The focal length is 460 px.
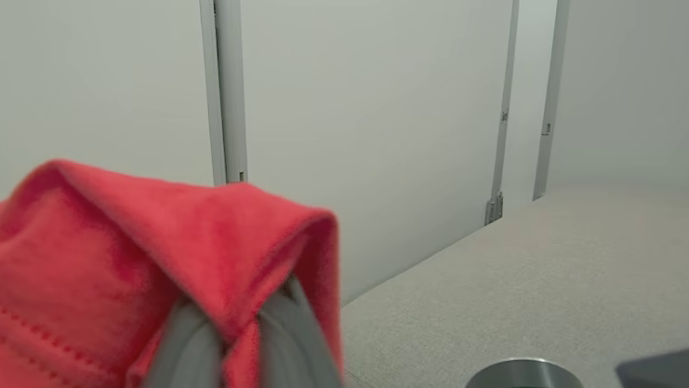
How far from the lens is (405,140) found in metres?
1.16

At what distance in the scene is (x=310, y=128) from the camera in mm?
881

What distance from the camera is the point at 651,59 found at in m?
1.23

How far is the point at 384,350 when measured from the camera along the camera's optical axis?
22.33 inches

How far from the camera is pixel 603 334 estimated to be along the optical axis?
58.2 cm

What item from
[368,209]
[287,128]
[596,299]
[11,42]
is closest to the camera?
[11,42]

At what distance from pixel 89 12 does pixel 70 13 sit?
1.01 inches

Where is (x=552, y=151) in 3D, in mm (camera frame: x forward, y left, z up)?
(1450, -592, 124)

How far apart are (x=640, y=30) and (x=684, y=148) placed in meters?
0.30

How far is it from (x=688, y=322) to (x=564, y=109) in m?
0.90

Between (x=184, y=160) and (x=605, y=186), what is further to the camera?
(x=605, y=186)

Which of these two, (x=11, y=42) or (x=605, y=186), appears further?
(x=605, y=186)

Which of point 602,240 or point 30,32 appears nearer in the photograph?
point 30,32

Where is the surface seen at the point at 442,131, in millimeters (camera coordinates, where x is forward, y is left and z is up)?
(1294, -256, 168)

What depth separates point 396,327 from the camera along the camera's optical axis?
60.4 centimetres

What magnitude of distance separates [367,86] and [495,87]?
0.65 m

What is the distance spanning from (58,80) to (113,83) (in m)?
0.07

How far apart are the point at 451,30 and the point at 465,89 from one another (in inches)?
7.49

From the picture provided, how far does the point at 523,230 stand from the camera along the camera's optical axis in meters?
0.91

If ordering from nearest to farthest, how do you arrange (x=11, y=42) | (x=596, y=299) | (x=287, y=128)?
1. (x=11, y=42)
2. (x=596, y=299)
3. (x=287, y=128)

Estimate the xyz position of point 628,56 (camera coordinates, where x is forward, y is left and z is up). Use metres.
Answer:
(1.264, -0.692, 0.341)

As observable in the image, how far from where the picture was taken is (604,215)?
0.97 m

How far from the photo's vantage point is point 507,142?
155.3 centimetres
